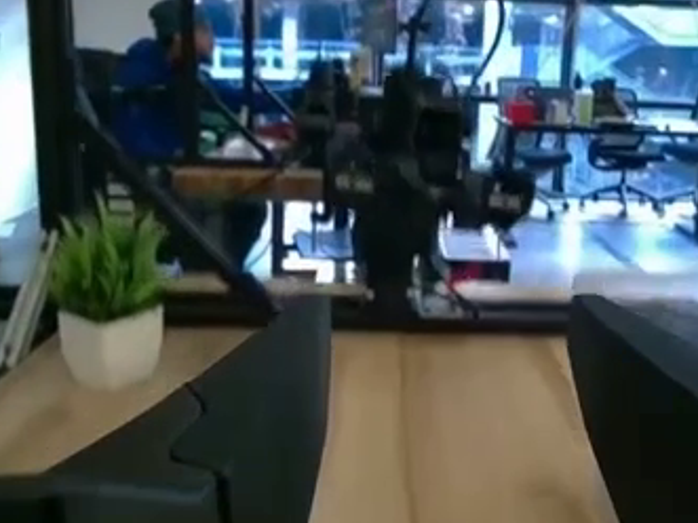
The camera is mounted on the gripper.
Q1. Could you work out the distance between the spot at pixel x=500, y=203 and the spot at pixel x=618, y=7?
[a] 878 cm [b] 1817 cm [c] 424 cm
A1. c

Q2. Range to the spot at pixel x=616, y=214?
[a] 731 cm [b] 1193 cm [c] 447 cm [d] 1950 cm
A2. c

Q3. Give me the range from the camera to the spot at pixel x=618, y=7.
[a] 421 cm [b] 256 cm
A3. a

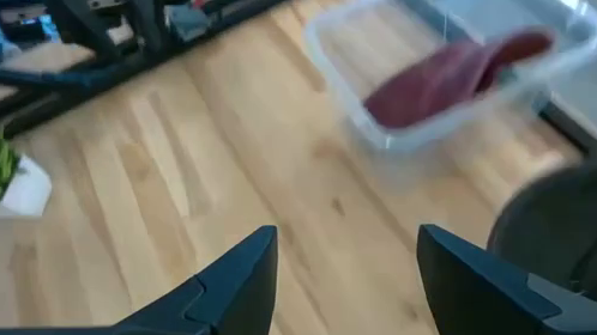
Q4. Could you work out the distance between the spot at pixel x=26, y=120 and the spot at pixel x=570, y=86?
[a] 44 cm [b] 78 cm
A4. b

Q5. Range to the spot at pixel x=26, y=120?
[a] 93 cm [b] 142 cm [c] 61 cm
A5. c

Q6. Give me the range from the camera to the spot at pixel x=579, y=269.
[a] 5 cm [b] 11 cm [c] 24 cm
A6. c

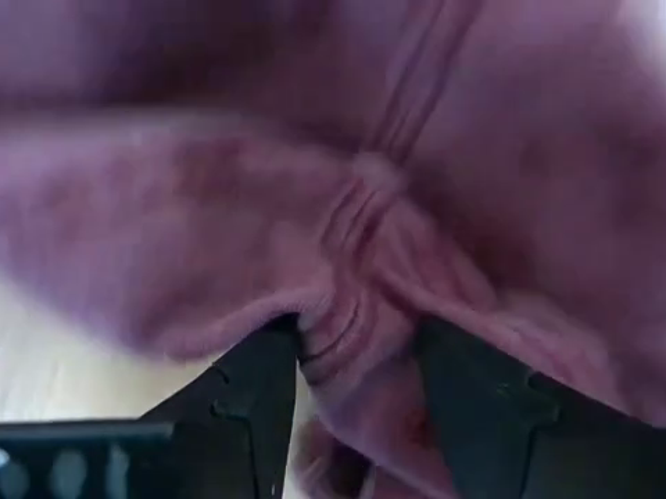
Q7. Could you work out the distance between the spot at pixel x=559, y=104 and the spot at pixel x=383, y=81?
[a] 4 cm [b] 6 cm [c] 2 cm
A7. b

Q8. Range to the spot at pixel x=561, y=128?
[a] 8 cm [b] 15 cm
A8. b

Q9. Give me the range from the camera to the spot at pixel x=283, y=88.
[a] 15 cm [b] 59 cm [c] 24 cm [d] 37 cm
A9. a

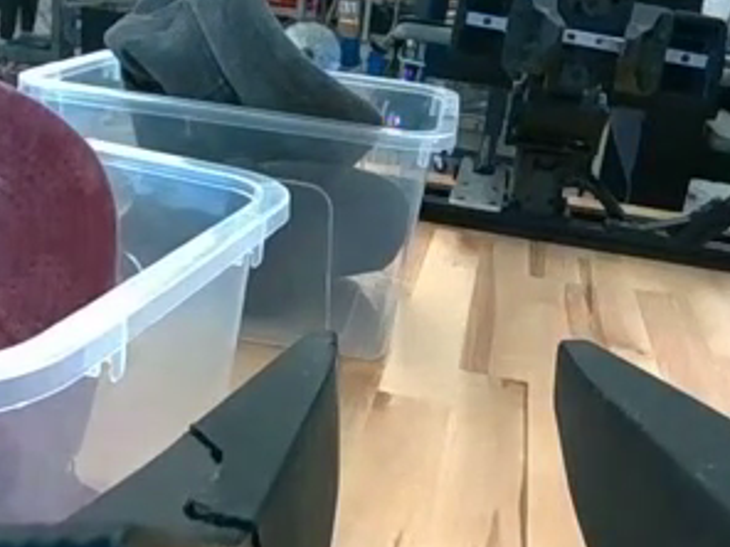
Q10. Could you work out the distance between the spot at pixel x=287, y=444 and the spot at pixel x=65, y=235?
[a] 56 cm [b] 116 cm [c] 237 cm [d] 28 cm
A10. d

Q11. Range to the spot at pixel x=607, y=237?
[a] 28 cm [b] 122 cm [c] 46 cm [d] 75 cm
A11. d

Q12. Give me the range from the camera to the spot at pixel x=45, y=166.
[a] 48 cm [b] 72 cm [c] 32 cm
A12. c

